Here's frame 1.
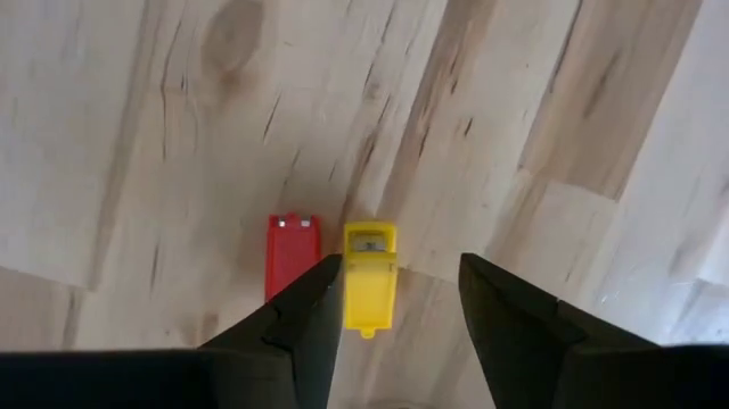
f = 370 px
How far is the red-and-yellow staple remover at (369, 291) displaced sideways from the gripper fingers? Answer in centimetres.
1.1 centimeters to the left
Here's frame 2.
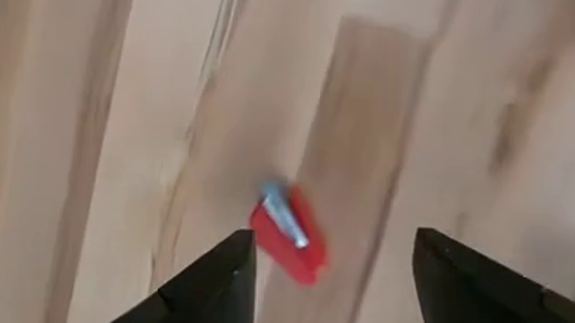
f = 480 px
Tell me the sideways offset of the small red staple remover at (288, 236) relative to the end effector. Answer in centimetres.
1.4 centimeters to the left
